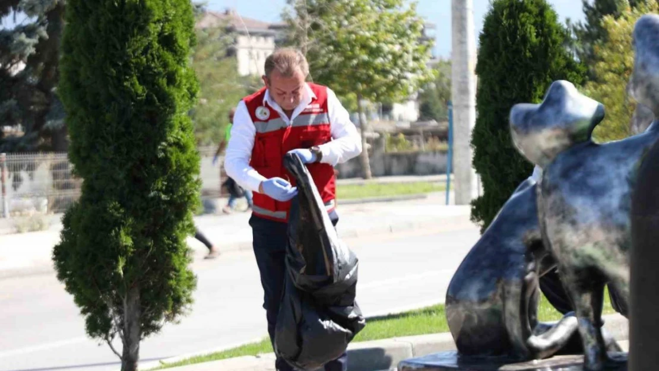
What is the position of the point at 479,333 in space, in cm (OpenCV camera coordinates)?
(46, 46, 537)

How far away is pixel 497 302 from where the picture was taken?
209 inches

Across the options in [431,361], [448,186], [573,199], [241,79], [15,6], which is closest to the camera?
[573,199]

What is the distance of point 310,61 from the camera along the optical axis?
5267cm

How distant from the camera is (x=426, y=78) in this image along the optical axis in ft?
207

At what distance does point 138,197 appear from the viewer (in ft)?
34.7

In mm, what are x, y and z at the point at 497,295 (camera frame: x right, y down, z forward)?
(512, 335, 5313)

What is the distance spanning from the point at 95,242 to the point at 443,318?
3299 millimetres

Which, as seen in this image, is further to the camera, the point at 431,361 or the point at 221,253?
the point at 221,253

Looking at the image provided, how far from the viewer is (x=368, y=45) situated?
57797mm

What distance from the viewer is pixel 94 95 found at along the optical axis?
10.6m

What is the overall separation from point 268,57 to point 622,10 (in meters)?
16.4

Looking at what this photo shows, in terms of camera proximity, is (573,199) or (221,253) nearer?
(573,199)

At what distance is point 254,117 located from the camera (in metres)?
8.28

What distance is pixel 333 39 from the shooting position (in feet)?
178

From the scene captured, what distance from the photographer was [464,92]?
32.5 meters

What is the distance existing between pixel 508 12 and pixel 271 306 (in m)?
4.73

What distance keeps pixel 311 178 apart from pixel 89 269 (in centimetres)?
337

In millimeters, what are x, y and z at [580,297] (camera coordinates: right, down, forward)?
(683, 304, 4741)

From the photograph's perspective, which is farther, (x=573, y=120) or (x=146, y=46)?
(x=146, y=46)

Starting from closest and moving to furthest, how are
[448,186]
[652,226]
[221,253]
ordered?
[652,226] → [221,253] → [448,186]

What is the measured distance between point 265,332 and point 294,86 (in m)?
6.78

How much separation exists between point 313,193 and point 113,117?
11.2ft
